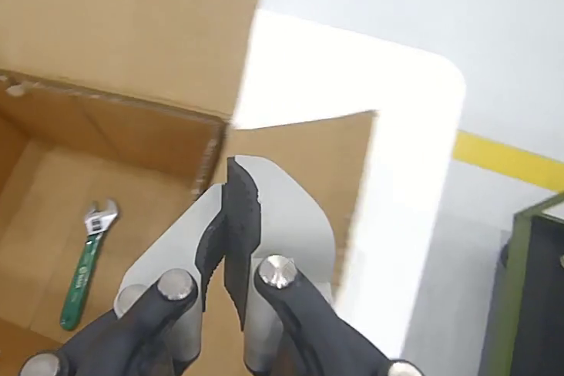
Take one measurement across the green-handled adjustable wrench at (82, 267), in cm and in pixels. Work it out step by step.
Physical size ≈ 13.5 cm
Opposite edges: (61, 326), (103, 210)
Apparent size = √((103 − 61)² + (326 − 210)²) = 123 px
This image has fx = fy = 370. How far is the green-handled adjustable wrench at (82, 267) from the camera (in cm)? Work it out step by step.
Distance from the camera = focal length × physical size ÷ apparent size = 370 × 13.5 ÷ 123 = 40.6 cm
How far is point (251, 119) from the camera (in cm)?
47.8
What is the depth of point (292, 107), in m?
0.48
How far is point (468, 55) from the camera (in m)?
1.18
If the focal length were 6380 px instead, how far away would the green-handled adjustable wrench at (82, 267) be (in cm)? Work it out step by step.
Distance from the camera = focal length × physical size ÷ apparent size = 6380 × 13.5 ÷ 123 = 700.2 cm
